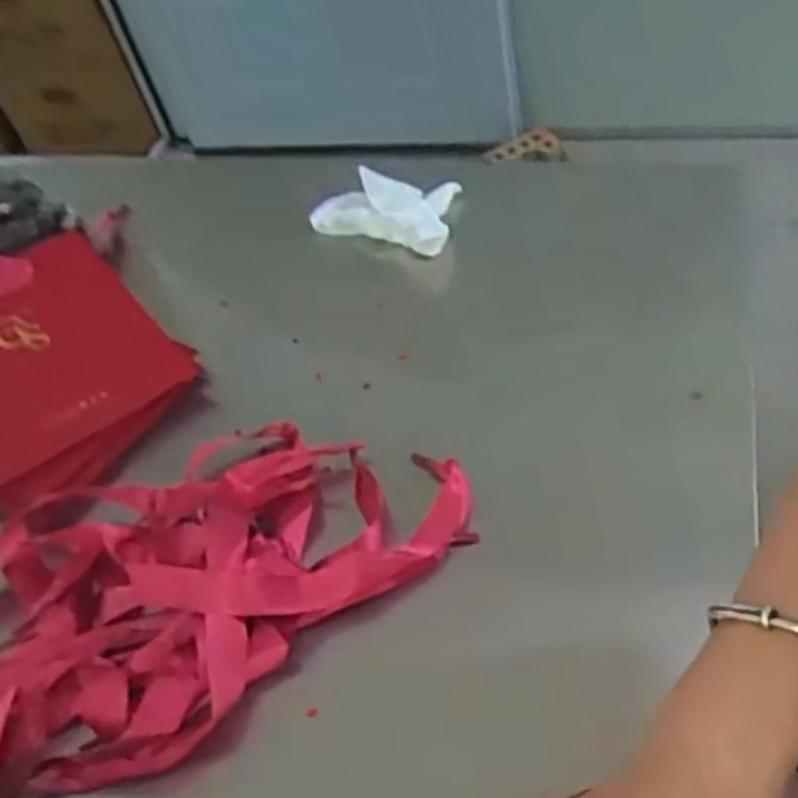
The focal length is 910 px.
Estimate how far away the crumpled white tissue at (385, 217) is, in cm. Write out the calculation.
Endpoints: (312, 210), (447, 240)
Real size ≈ 10.4 cm
Size in pixels = √((447 - 312)² + (240 - 210)²) = 138 px
Depth = focal length · real size / size in pixels = 910 · 10.4 / 138 = 68.6 cm
